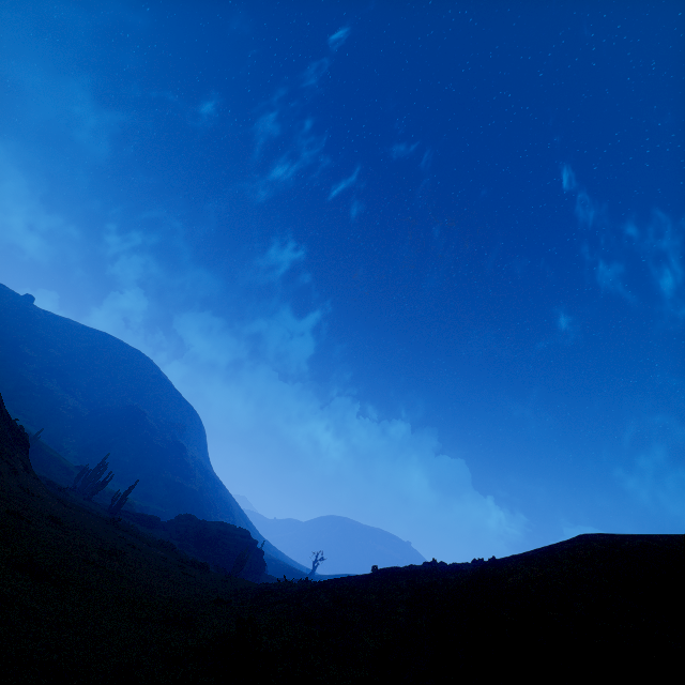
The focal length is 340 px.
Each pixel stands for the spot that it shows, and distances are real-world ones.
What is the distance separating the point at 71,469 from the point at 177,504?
24158mm

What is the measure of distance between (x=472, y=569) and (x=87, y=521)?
2153 cm

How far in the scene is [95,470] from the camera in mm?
45156

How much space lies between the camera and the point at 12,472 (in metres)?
16.0

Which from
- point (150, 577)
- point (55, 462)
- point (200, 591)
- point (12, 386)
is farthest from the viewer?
point (12, 386)

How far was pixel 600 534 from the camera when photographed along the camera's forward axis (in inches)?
137

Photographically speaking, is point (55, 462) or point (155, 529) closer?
point (155, 529)

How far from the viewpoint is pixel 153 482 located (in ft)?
249

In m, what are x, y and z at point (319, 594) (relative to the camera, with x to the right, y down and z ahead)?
(-0.60, 6.59, 8.96)

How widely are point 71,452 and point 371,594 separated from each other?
8367cm

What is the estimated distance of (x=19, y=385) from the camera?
73.7 metres

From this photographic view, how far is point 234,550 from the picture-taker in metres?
44.3

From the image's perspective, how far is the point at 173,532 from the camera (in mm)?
45000

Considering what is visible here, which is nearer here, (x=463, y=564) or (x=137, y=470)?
(x=463, y=564)

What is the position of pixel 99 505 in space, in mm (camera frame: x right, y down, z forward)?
(-27949, 18735, 39312)

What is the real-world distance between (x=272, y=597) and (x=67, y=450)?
77292 millimetres

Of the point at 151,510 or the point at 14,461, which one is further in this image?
the point at 151,510

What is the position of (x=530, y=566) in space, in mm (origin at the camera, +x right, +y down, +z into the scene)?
(1675, 2000, 3055)

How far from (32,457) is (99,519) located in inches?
1634

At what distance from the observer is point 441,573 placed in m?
9.68

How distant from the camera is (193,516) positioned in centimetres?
4962

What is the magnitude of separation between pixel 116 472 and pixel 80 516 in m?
65.6

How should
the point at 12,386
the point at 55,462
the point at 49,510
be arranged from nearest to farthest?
the point at 49,510 < the point at 55,462 < the point at 12,386
